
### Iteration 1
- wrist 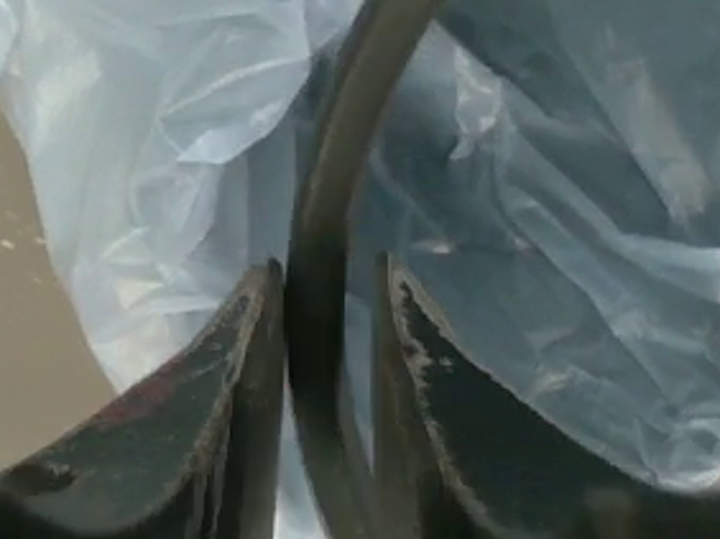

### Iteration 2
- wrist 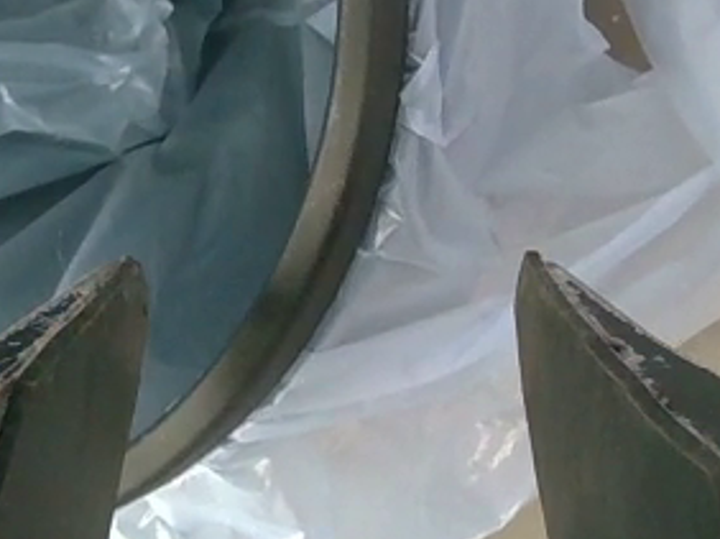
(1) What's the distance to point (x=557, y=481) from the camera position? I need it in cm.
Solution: 12.6
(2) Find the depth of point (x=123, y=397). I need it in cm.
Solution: 13.7
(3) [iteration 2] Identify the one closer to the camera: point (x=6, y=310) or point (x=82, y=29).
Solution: point (x=6, y=310)
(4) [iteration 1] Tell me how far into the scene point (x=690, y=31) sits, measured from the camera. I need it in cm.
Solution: 28.3
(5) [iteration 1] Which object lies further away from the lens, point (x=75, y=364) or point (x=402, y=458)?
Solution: point (x=75, y=364)
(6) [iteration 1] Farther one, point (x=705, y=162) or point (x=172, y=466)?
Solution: point (x=705, y=162)
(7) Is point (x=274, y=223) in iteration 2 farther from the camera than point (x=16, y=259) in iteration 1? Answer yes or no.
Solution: No.
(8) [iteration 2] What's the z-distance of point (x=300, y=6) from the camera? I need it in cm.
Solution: 38.1
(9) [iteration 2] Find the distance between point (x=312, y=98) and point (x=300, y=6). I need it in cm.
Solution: 5.3
